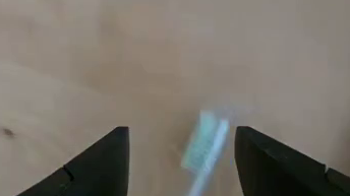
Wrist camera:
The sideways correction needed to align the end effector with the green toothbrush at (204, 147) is 0.7in right.
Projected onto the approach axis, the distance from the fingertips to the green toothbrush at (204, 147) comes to 2.3in.
